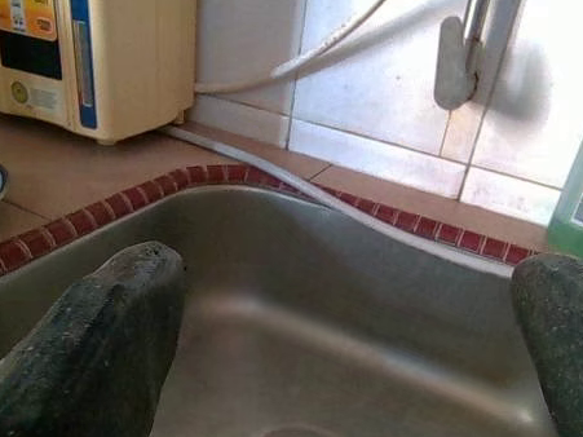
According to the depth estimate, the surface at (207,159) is 20.0 inches from the camera.
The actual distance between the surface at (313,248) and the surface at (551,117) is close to 9.4 inches.
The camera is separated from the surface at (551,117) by 17.5 inches.
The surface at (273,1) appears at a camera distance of 20.3 inches.
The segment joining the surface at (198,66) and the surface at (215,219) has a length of 7.6 inches.
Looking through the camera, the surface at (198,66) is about 22.6 inches away.
